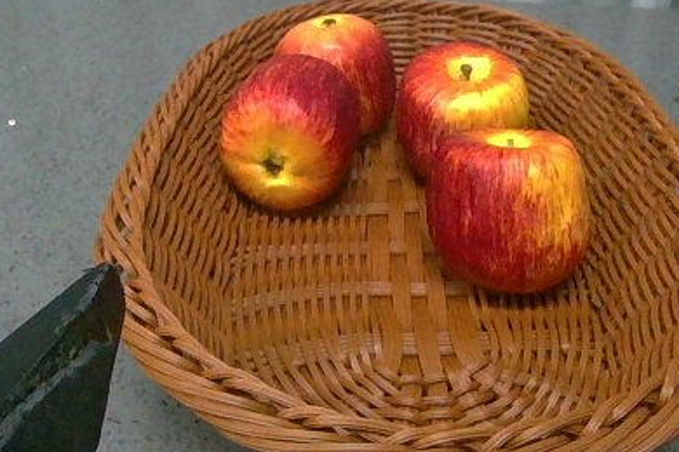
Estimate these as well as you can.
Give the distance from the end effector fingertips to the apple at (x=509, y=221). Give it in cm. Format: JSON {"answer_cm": 16.9}
